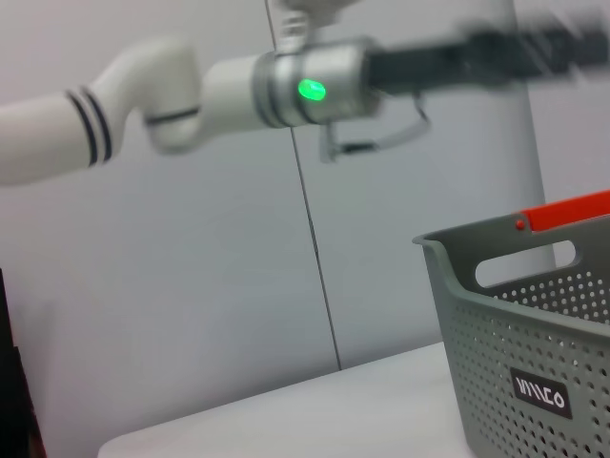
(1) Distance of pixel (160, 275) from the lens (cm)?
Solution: About 78.3 cm
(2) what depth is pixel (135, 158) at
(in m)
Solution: About 0.767 m
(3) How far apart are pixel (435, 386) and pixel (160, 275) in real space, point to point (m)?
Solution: About 0.384 m
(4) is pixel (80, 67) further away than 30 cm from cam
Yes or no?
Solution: Yes
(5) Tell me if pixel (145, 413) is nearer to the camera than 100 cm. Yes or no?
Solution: Yes
